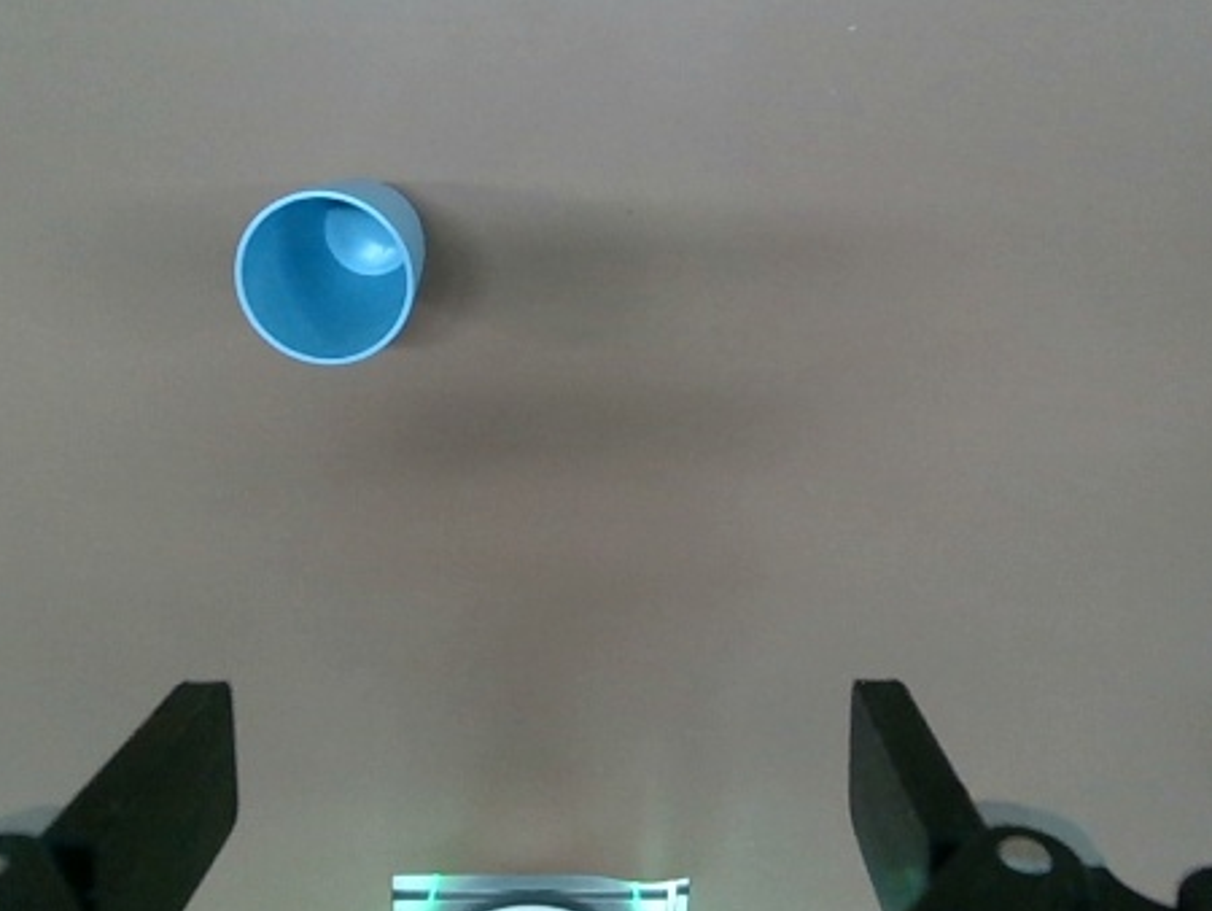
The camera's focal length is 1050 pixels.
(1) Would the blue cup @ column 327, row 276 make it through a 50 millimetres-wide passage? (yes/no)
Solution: no
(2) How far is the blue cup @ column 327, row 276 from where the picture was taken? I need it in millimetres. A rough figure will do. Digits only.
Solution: 540
